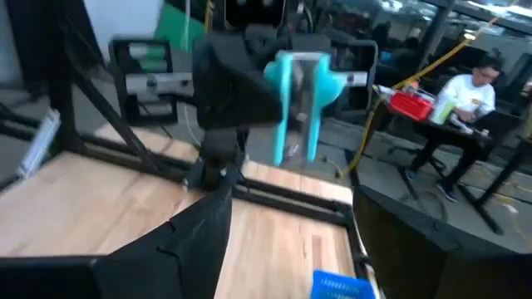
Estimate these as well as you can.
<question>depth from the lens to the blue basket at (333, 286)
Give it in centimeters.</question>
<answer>~48.5 cm</answer>
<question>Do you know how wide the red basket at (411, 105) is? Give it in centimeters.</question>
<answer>~17.3 cm</answer>
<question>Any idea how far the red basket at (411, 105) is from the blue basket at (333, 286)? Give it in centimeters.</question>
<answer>~210.7 cm</answer>
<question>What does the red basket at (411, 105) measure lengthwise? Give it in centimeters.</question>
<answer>~31.5 cm</answer>
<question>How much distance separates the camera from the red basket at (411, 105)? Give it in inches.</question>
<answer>~86.9 in</answer>
